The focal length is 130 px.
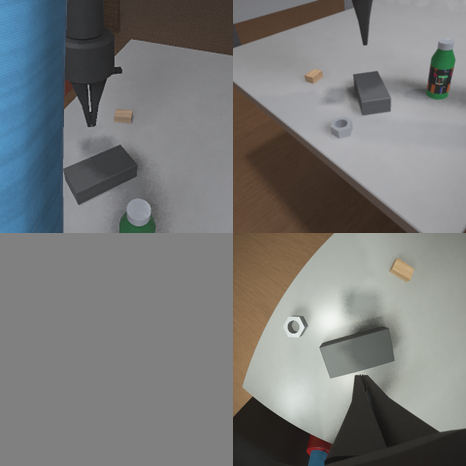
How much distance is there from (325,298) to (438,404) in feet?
1.43

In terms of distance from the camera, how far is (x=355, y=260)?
0.695 ft

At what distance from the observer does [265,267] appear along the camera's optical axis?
85.5cm

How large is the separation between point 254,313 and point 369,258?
1218 mm

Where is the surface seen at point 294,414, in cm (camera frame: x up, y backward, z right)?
(-18.1, -30.1, -15.0)

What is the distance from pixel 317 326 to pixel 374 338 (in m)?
0.11

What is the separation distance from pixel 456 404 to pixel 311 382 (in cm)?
50.2

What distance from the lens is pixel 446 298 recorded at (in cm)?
23.6

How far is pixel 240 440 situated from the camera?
10.42 inches

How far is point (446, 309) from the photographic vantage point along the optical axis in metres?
0.24

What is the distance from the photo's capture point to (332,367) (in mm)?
227

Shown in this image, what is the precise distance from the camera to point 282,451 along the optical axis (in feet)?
1.18

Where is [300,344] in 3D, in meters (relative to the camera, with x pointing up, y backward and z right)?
(0.010, -0.251, -0.100)

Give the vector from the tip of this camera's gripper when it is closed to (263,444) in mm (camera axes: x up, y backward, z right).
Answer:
(-345, -202, -338)

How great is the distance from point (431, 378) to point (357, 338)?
237 mm

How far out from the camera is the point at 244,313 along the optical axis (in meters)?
0.95

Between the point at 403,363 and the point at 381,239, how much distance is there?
27.6cm

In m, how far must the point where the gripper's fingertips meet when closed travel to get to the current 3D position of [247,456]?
0.51

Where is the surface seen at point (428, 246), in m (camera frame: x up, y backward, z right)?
(0.244, -0.200, 0.196)

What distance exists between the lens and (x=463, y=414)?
14.10 inches

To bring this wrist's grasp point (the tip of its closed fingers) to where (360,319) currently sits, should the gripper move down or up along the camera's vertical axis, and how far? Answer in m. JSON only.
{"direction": "up", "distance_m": 0.086}

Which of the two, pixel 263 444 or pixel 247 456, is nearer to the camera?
pixel 247 456
